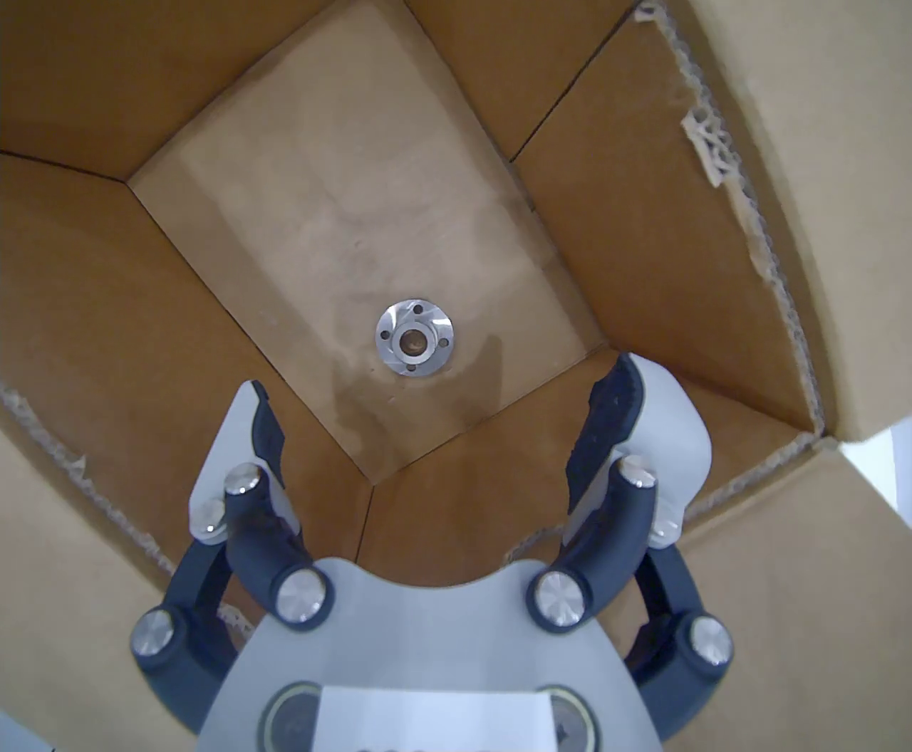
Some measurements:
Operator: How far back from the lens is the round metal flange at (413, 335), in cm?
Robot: approximately 24.0 centimetres
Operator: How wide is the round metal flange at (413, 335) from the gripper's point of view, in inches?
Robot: approximately 2.1 inches
